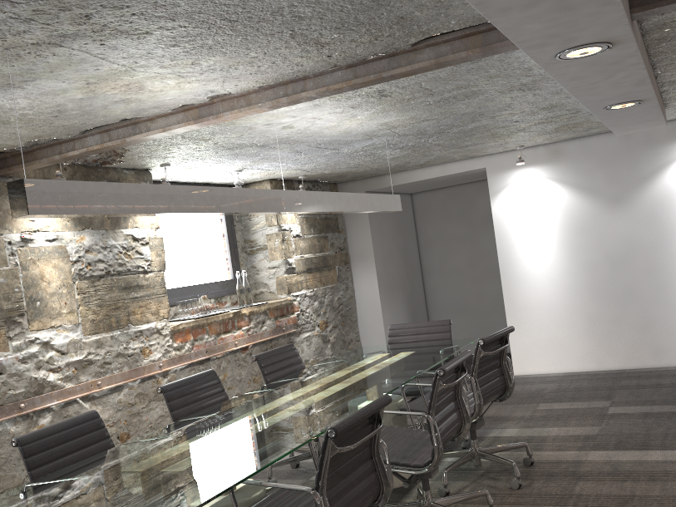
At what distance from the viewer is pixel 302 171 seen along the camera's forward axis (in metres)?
6.40

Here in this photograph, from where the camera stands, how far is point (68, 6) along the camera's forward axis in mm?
2044

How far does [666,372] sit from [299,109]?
4.28 m

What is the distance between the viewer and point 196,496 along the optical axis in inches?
87.7

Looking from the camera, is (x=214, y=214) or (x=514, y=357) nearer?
(x=214, y=214)

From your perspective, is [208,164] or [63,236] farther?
[208,164]

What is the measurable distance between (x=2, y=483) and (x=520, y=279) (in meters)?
4.84

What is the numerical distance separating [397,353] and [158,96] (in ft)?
7.60

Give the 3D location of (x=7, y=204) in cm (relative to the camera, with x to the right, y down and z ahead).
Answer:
(-180, -26, 405)

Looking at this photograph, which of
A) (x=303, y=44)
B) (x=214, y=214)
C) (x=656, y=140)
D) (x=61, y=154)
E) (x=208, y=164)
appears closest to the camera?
(x=303, y=44)

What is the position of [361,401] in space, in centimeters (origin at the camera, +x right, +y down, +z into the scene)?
(11, 67, 333)

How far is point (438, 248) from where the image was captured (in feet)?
28.8

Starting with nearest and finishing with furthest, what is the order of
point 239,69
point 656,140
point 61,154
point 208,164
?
1. point 239,69
2. point 61,154
3. point 208,164
4. point 656,140

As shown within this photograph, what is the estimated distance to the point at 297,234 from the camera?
22.4ft

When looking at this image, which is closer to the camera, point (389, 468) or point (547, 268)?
point (389, 468)

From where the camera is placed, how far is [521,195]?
698 cm

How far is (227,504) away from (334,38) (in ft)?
5.87

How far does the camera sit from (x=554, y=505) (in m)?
3.62

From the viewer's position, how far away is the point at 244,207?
3.33m

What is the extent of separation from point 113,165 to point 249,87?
1877 mm

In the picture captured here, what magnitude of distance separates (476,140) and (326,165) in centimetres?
125

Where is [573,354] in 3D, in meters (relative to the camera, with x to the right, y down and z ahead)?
(2.20, 0.94, 6.85)

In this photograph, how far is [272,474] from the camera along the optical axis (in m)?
4.60
